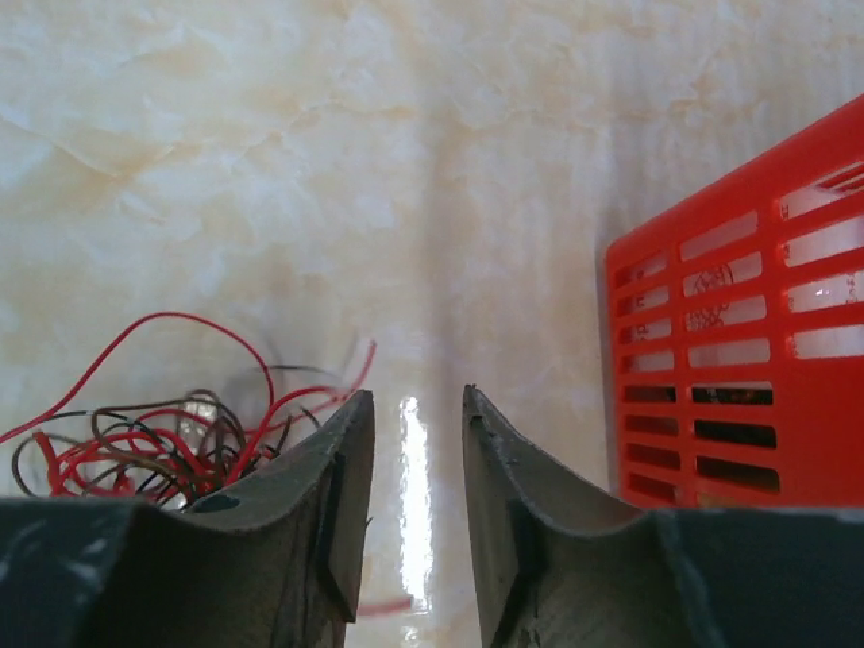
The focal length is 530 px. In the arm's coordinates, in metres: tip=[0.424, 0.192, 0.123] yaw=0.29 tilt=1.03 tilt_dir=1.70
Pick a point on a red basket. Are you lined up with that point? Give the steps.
Red basket: at (736, 289)
Spot straight below the gripper: (362, 400)
Offset right in the image ≈ 0.121 m
Offset up in the image ≈ 0.041 m
Image right, in the arm's axes = (cos(yaw), sin(yaw)) = (cos(0.29), sin(0.29)) = (0.958, 0.286)
Image up, in the arm's axes = (-sin(yaw), cos(yaw)) = (-0.286, 0.958)
Move = offset right × image right + offset up × image up = 0.121 × (0.958, 0.286) + 0.041 × (-0.286, 0.958) = (0.104, 0.074) m
Target = tip + move = (0.424, 0.192) + (0.104, 0.074) = (0.528, 0.266) m
Length of the move = √(0.104² + 0.074²) = 0.128 m
Lined up (within 0.02 m)? 0.128 ≥ 0.02, so no
